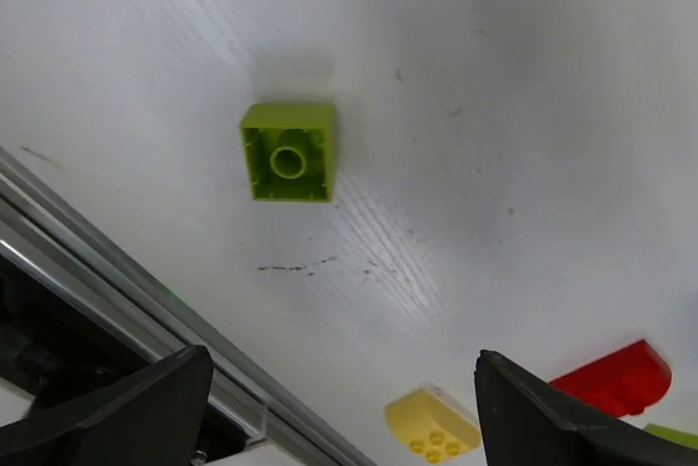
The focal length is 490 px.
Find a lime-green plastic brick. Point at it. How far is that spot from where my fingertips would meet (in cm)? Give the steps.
Where the fingertips would meet: pixel (336, 357), depth ≈ 14.9 cm
Lime-green plastic brick: pixel (288, 138), depth ≈ 18.0 cm
Forward = object depth - fingertip depth = 18.0 - 14.9 = 3.1 cm
Right of the fingertips ≈ -1.9 cm
Down from the fingertips ≈ -7.7 cm
Distance = √(forward² + right² + down²) = √(3.1² + (-1.9)² + (-7.7)²) = 8.5 cm
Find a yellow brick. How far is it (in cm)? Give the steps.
Pixel: (424, 424)
Edges: (403, 397), (458, 455)
Span in pixels = √((458 - 403)² + (455 - 397)²) = 80 px
Real span ≈ 5.2 cm
Distance = focal length × real span / span in pixels = 490 × 5.2 / 80 = 31.9 cm
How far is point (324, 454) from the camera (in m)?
0.370
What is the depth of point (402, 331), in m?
0.270
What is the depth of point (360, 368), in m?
0.295
